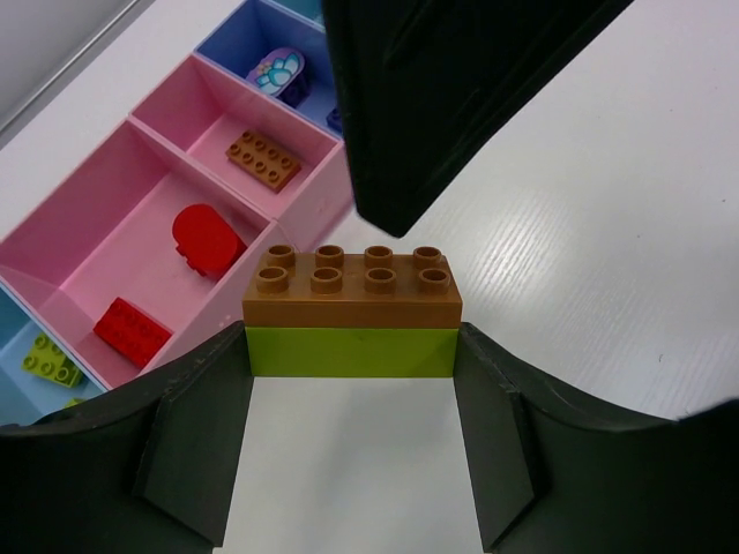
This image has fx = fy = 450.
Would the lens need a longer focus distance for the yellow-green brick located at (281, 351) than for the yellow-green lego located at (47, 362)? no
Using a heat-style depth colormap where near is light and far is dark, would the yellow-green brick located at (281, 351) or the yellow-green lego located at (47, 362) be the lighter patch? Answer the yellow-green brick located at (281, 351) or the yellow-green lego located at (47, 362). the yellow-green brick
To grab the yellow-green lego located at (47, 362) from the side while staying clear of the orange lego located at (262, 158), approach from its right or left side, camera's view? left
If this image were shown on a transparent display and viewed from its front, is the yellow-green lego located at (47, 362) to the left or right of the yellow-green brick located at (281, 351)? left
